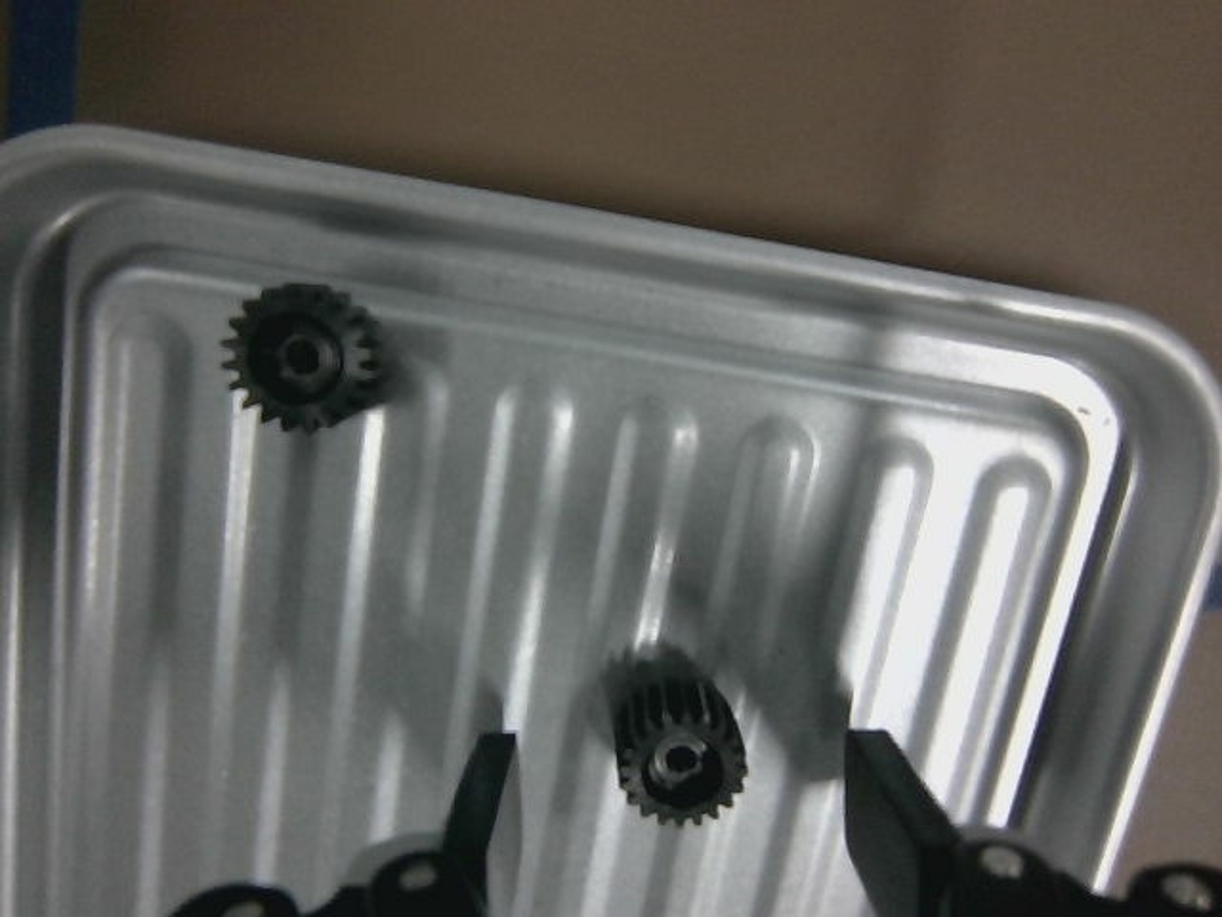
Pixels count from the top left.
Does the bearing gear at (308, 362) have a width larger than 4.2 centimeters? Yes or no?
no
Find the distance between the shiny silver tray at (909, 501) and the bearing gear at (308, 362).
9.8 centimeters
